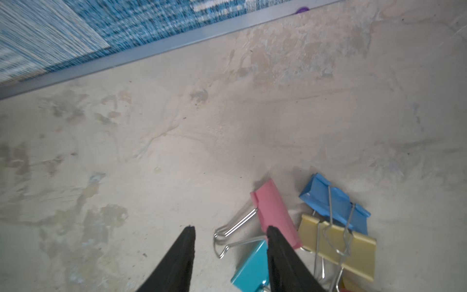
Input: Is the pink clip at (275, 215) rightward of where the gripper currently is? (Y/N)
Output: Y
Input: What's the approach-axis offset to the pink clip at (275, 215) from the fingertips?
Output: Around 1.3 in
